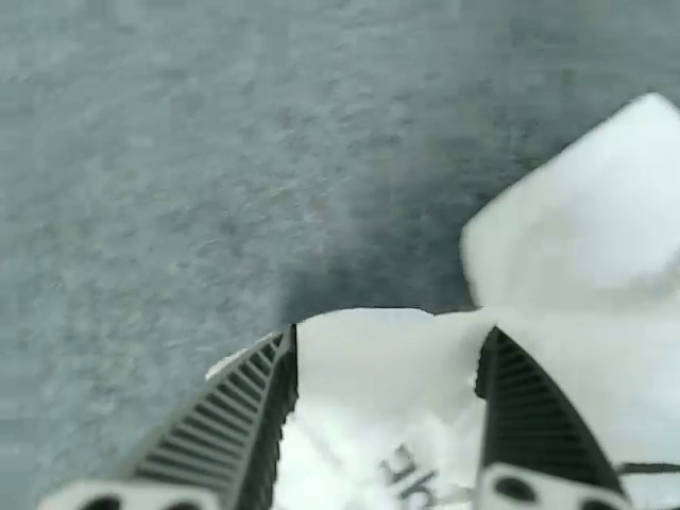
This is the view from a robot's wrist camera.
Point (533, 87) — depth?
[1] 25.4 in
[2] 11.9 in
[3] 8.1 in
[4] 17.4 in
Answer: [3] 8.1 in
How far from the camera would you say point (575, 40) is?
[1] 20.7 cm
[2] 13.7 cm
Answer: [1] 20.7 cm
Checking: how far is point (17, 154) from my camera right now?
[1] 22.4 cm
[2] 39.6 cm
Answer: [1] 22.4 cm
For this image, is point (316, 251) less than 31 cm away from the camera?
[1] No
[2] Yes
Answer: [2] Yes
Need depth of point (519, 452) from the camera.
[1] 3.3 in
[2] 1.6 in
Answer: [1] 3.3 in
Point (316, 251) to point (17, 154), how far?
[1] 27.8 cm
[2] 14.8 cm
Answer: [2] 14.8 cm
